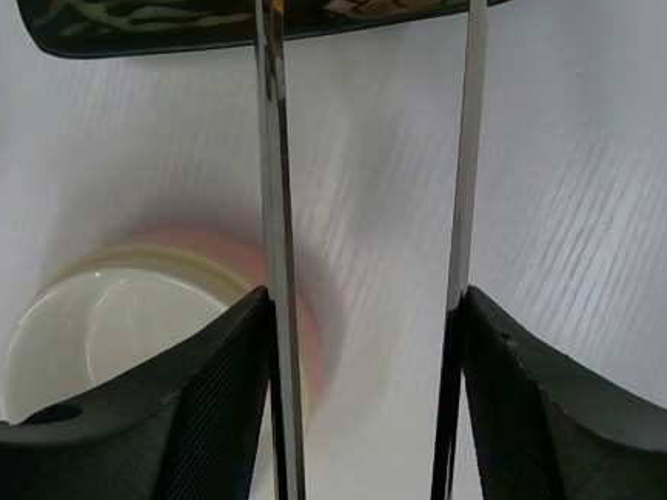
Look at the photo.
Query: camera to the spot at pixel (45, 113) distance pls
Answer in a sentence.
Result: That's 10.2 inches.
Query: Please tell me the depth of the spot at pixel (405, 122) as seen from the camera. Answer in a sentence.
Result: It's about 9.3 inches away.
Query: Which object, the spot at pixel (579, 465) or the spot at pixel (392, 176), has more distance to the camera? Answer in a sentence.
Result: I'd go with the spot at pixel (392, 176).
Query: How far into the scene is the spot at pixel (538, 360), counting from the camera? Tell me briefly.
Result: 3.8 inches from the camera.
Query: Guess how far the spot at pixel (122, 165) is from the lens. Answer in a sentence.
Result: It's roughly 10.2 inches from the lens.
Query: Is the spot at pixel (556, 160) less than 5 inches away from where the picture was taken? Reply YES or NO.
Result: NO.
